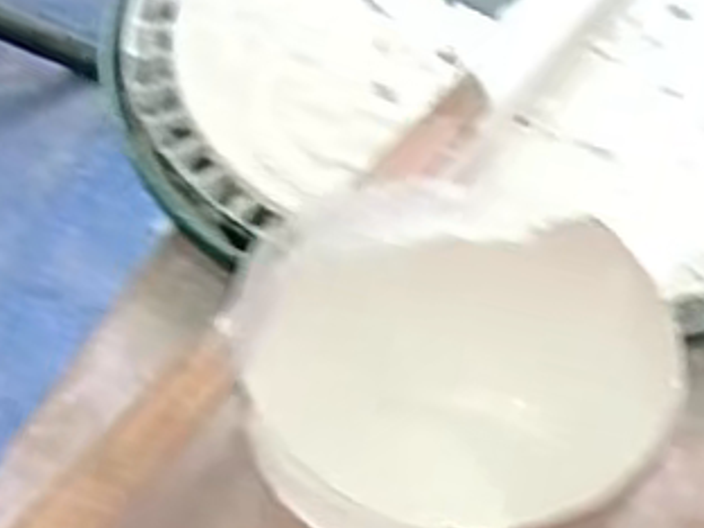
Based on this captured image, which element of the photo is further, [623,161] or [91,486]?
[623,161]

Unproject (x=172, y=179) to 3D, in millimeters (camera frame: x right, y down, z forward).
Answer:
(-61, -29, 491)

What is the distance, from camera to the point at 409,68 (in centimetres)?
52.5

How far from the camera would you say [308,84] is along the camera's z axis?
520mm

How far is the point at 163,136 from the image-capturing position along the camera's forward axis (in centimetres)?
50.7

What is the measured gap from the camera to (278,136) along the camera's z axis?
50.2 centimetres

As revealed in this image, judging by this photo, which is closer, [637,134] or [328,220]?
[328,220]

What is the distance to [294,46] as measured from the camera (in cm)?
53.5

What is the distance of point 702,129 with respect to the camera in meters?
0.505

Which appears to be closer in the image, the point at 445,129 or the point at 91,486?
the point at 91,486

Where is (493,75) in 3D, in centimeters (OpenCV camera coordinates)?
(5.1, -6.8, 52.1)

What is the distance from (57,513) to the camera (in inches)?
14.86

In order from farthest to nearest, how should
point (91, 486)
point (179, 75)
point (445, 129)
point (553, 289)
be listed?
point (179, 75) > point (445, 129) > point (91, 486) > point (553, 289)

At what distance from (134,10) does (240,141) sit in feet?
0.273

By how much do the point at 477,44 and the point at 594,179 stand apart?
77 mm

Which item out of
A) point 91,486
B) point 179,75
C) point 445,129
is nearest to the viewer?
point 91,486

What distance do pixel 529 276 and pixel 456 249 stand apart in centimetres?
1.9

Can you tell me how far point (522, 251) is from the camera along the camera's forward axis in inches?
13.58

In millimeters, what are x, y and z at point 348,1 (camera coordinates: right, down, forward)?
(-1, -100, 552)

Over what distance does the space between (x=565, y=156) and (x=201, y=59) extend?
139 millimetres

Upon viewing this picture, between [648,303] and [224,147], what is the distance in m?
0.223

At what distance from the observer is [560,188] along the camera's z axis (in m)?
0.485

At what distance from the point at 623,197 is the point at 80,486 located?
209 millimetres
